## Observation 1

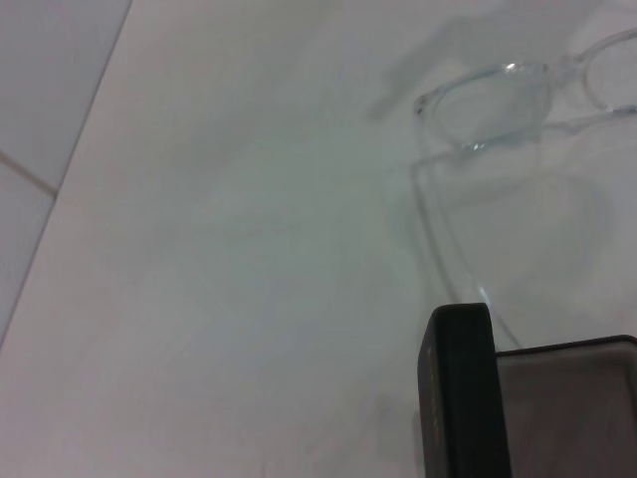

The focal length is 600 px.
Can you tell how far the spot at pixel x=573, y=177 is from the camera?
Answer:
37.0 centimetres.
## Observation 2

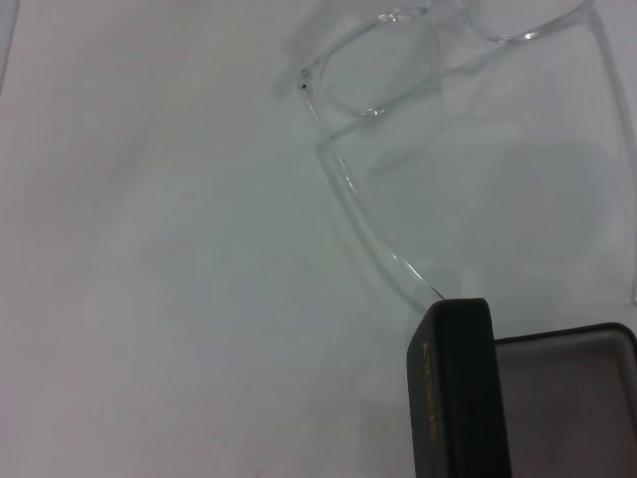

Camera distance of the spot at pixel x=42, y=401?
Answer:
40.6 centimetres.
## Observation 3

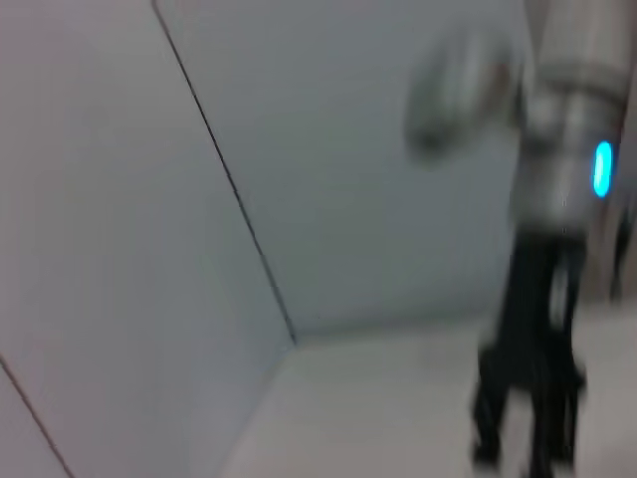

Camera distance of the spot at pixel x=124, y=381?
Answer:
56.2 centimetres.
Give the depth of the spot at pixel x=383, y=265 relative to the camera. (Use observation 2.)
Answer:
34.9 centimetres.
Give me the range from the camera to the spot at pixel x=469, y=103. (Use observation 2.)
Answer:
35.1 centimetres.
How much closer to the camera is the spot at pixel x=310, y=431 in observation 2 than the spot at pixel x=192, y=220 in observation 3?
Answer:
35.3 centimetres.
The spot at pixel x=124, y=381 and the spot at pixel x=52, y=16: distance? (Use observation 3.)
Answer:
34.3 centimetres.
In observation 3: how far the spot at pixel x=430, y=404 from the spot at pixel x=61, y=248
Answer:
39.0 centimetres.
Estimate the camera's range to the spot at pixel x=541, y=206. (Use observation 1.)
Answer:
36.9 centimetres.
